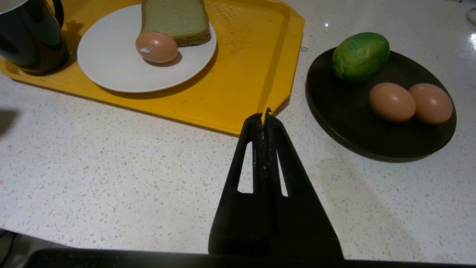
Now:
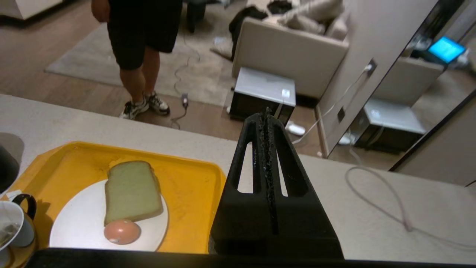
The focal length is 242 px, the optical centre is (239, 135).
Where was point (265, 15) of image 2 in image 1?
out of view
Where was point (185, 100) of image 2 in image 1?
hidden
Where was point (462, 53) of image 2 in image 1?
out of view
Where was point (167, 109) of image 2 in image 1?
hidden
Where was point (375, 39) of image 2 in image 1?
out of view
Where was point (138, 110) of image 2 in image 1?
hidden
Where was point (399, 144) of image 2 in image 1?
out of view
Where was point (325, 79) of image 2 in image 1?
out of view
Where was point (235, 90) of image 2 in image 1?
out of view
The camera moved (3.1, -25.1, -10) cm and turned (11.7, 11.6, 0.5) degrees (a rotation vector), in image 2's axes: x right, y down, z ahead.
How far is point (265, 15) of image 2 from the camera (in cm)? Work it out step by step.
In image 1: out of view, so can't triangulate
Depth by eye ≈ 232.1 cm
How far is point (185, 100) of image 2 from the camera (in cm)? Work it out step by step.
In image 1: hidden, so can't triangulate
Depth by eye ≈ 196.1 cm
